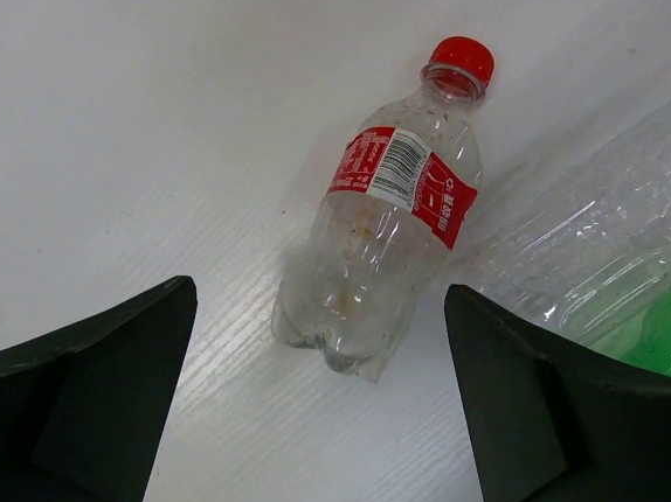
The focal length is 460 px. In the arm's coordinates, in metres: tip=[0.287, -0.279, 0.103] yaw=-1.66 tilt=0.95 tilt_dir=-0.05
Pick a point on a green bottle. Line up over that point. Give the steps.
Green bottle: at (665, 341)
Where the gripper would land: (327, 288)
Gap right in the image ≈ 0.142 m
Gap up in the image ≈ -0.021 m
Image right, in the arm's axes = (cos(yaw), sin(yaw)) = (cos(-1.66), sin(-1.66)) = (-0.089, -0.996)
Image up, in the arm's axes = (-sin(yaw), cos(yaw)) = (0.996, -0.089)
Move = gap right × image right + gap up × image up = 0.142 × (-0.089, -0.996) + (-0.021) × (0.996, -0.089) = (-0.034, -0.140) m
Target = tip + move = (0.287, -0.279) + (-0.034, -0.140) = (0.253, -0.419) m
Distance to move = √((-0.034)² + (-0.140)²) = 0.144 m
Lined up already (within 0.02 m)? 0.144 ≥ 0.02, so no
